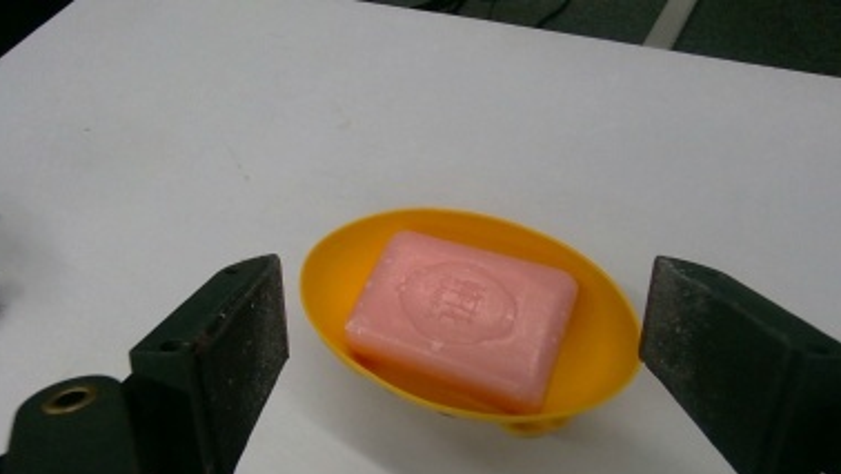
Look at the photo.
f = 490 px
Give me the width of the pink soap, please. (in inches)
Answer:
2.8 in
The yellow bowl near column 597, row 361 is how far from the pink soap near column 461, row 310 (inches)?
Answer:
2.0 in
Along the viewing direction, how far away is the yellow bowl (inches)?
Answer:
6.6 in
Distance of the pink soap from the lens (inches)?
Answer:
6.7 in
